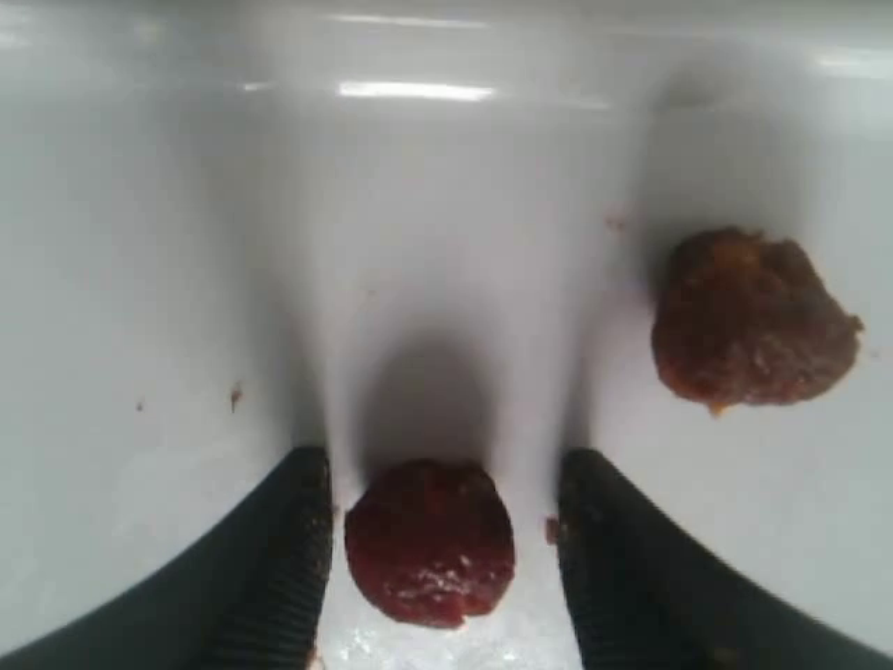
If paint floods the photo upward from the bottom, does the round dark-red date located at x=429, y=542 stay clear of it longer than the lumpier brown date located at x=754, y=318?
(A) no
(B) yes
A
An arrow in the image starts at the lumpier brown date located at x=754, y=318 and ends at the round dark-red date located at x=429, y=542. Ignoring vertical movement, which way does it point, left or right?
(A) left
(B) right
A
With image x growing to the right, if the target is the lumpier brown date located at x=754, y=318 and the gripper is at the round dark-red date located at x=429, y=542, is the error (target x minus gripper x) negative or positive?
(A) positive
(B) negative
A
